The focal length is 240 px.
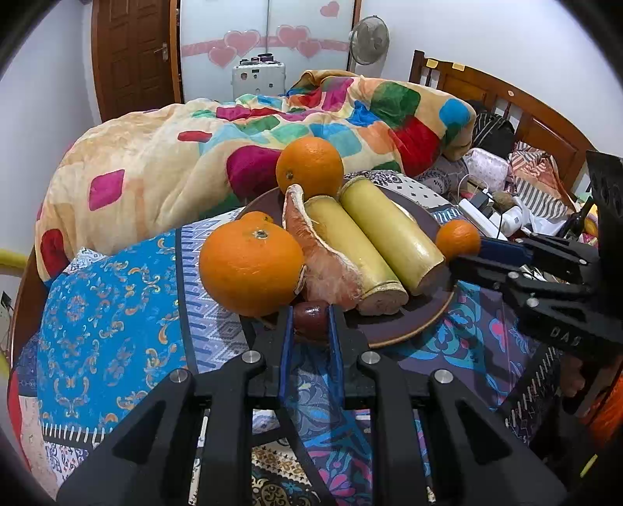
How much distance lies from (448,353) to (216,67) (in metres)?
2.057

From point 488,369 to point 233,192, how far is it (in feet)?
1.340

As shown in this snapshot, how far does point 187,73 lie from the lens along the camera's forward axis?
4.090 ft

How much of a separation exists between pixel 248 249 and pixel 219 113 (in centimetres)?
79.2

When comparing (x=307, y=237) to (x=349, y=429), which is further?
(x=307, y=237)

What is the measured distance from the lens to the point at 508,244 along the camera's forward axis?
13.6cm

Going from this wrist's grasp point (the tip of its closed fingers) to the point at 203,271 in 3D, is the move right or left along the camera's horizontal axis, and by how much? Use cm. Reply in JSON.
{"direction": "left", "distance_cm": 5.8}

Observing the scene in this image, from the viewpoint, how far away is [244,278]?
0.114m

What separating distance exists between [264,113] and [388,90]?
1.403 ft

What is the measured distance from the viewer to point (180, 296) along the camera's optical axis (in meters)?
0.169

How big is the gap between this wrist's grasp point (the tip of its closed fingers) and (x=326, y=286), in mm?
18

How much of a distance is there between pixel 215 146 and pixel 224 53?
166.1cm

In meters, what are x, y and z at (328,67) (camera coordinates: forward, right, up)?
(1.632, 0.142, 1.591)

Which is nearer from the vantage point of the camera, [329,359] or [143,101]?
[329,359]

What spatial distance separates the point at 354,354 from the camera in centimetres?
8.4

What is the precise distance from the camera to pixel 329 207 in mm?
189

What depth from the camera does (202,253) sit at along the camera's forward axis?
122 mm

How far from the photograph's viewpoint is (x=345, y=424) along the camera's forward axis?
0.111m

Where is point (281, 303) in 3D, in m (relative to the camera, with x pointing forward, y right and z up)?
(0.126, -0.016, -0.028)

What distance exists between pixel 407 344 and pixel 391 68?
1965 mm

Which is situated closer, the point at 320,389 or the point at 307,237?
the point at 320,389

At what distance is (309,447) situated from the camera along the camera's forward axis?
10.1 cm

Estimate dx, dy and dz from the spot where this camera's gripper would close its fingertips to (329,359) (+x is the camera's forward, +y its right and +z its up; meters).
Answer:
(0.011, 0.011, -0.035)

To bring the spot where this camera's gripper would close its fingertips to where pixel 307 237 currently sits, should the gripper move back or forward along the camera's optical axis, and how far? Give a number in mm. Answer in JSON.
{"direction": "forward", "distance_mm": 24}

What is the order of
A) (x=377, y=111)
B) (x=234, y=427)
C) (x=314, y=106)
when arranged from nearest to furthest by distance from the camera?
(x=234, y=427) < (x=377, y=111) < (x=314, y=106)

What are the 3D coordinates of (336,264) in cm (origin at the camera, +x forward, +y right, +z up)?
(13.6, 1.4, -0.8)

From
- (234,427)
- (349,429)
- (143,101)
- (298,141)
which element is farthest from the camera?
(143,101)
